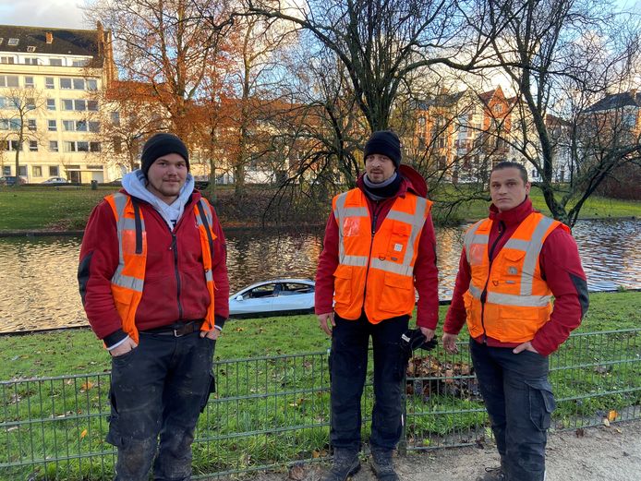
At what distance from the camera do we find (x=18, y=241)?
26453mm

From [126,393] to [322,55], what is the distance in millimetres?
7481

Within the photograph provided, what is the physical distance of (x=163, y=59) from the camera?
24234 millimetres

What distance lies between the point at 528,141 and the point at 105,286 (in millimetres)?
8892

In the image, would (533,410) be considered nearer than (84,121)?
Yes

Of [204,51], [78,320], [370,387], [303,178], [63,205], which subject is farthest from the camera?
[63,205]

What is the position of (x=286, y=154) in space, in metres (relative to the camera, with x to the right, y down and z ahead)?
(-0.72, -1.83, 9.62)

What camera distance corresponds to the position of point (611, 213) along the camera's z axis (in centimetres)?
3644

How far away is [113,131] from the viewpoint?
27922 millimetres

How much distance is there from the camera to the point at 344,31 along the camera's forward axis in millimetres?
7625

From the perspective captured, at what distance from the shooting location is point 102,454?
116 inches

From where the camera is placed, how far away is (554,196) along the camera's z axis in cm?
1001

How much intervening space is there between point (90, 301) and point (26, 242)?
28.6m

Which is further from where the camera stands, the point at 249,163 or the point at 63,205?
the point at 63,205

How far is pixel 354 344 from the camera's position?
10.4ft

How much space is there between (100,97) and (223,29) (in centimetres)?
2312

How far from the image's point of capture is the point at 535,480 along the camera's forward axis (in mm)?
2709

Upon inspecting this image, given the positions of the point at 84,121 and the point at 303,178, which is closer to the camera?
the point at 303,178

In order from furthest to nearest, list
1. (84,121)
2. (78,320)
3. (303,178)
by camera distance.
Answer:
(84,121)
(78,320)
(303,178)

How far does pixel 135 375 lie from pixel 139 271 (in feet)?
1.88

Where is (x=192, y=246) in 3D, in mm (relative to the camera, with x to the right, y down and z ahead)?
(-754, 33, 2666)

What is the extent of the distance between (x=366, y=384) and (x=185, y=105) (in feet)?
85.7

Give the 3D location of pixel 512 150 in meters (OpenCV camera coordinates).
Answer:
(4.28, -2.00, 10.09)
